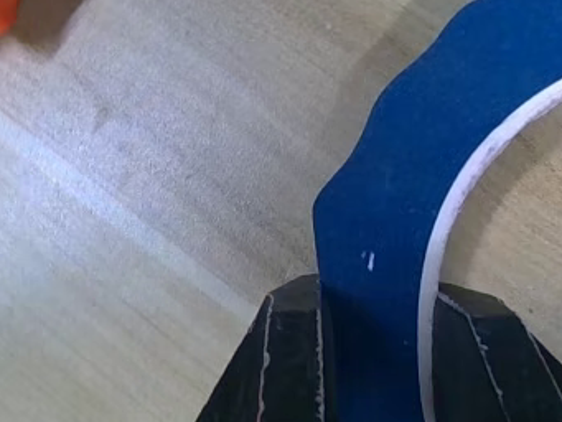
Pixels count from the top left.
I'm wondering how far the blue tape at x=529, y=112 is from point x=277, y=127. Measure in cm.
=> 4.4 cm
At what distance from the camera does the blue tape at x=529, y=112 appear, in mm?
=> 90 mm
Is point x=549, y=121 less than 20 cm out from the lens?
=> yes
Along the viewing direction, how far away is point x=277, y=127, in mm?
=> 115 mm
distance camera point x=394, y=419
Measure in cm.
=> 9.1 cm
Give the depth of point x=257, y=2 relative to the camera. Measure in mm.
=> 115 mm
